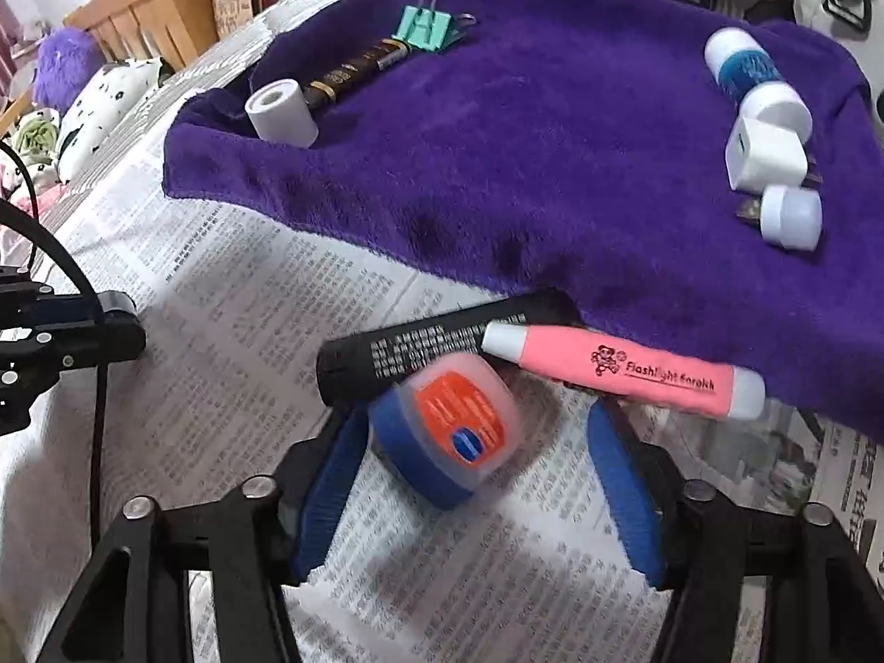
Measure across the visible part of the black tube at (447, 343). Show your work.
Physical span ≈ 8.3 cm
Endpoints: (317, 378), (577, 310)
Span in pixels = sqrt((577 - 317)^2 + (378 - 310)^2) = 269 px
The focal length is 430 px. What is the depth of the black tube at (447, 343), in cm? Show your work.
Distance = focal length * physical span / span in pixels = 430 * 8.3 / 269 = 13.3 cm
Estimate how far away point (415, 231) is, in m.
0.14
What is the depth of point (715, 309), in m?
0.10
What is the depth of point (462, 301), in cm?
14.8
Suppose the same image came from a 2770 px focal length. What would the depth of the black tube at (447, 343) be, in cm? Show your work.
Distance = focal length * physical span / span in pixels = 2770 * 8.3 / 269 = 85.5 cm
